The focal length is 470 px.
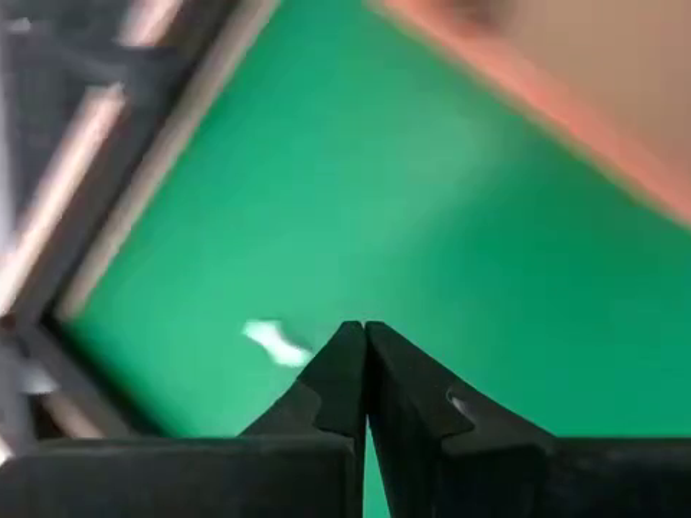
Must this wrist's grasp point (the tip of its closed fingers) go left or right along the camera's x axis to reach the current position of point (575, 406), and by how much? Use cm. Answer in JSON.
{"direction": "right", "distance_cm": 7.4}

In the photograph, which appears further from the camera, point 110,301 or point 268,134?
point 110,301

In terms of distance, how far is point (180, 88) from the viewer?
18.3 centimetres

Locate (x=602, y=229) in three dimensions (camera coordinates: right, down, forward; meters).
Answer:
(0.083, -0.010, 0.155)

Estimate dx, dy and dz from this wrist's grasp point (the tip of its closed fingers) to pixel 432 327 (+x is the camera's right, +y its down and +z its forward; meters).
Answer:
(0.027, 0.005, 0.061)

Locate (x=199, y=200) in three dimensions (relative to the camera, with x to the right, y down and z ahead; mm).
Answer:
(-61, -24, 190)

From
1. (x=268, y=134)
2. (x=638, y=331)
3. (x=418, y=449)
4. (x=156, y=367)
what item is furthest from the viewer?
(x=156, y=367)

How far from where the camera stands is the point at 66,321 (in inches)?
8.49

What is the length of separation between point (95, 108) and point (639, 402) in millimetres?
227

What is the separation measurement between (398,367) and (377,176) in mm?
102

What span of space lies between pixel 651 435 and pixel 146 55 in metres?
0.22

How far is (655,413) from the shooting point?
0.16 m

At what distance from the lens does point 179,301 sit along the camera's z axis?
0.20 metres

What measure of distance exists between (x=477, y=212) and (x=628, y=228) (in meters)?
0.05

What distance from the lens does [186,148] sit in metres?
0.19

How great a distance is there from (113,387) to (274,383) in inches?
3.26

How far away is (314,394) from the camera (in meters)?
0.07

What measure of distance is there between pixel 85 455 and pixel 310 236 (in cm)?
14.7

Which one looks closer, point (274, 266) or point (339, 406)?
point (339, 406)

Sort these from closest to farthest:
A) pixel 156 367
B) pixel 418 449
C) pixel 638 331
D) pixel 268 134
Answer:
pixel 418 449, pixel 638 331, pixel 268 134, pixel 156 367

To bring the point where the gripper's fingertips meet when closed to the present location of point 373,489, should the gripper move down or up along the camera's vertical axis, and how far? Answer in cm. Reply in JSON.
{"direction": "down", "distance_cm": 6.9}

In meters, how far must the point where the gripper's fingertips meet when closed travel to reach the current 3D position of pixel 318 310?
0.07

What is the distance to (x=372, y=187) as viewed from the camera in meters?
0.17

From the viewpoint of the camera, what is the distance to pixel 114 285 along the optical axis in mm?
206

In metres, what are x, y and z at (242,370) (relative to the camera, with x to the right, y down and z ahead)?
(-0.044, 0.047, 0.195)

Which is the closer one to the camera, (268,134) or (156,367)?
(268,134)

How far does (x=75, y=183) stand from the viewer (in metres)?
0.19
